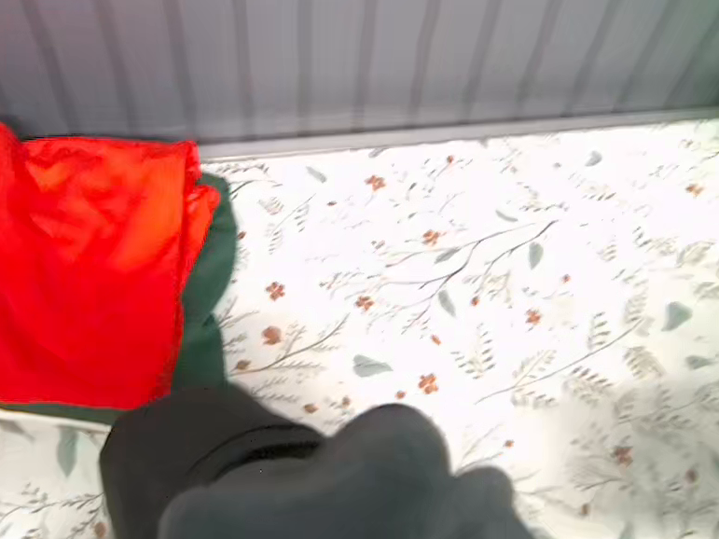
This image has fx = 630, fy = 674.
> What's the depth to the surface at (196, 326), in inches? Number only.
18.6
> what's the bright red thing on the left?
a piece of folded red fabric
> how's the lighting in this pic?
it's bright, with the white areas looking a bit washed out.
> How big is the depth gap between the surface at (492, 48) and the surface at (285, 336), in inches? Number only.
4.1
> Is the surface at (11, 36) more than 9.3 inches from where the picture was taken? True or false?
True.
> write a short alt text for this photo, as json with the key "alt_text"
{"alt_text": "red and dark green fabric lying on a white floral sheet, with a black gripper at the bottom"}
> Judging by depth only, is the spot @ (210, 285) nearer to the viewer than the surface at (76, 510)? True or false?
False.
